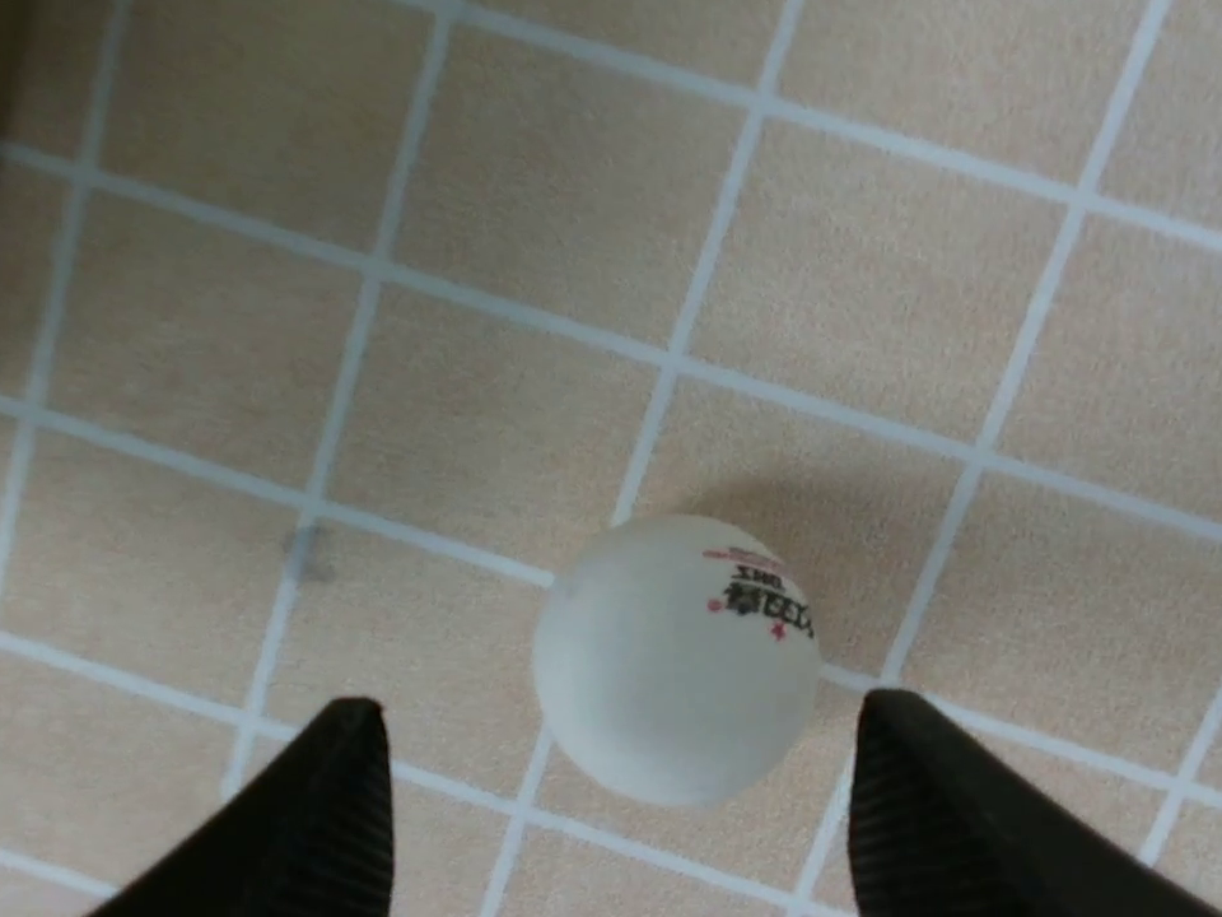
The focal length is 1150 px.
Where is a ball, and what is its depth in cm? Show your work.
Location: (674, 628)
Edges: (676, 516), (676, 805)
Apparent size = 805 - 516 = 289 px
True size ≈ 3.8 cm
Depth = focal length × true size / apparent size = 1150 × 3.8 / 289 = 15.1 cm
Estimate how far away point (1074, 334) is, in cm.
17.0
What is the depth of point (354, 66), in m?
0.174
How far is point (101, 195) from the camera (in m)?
0.181
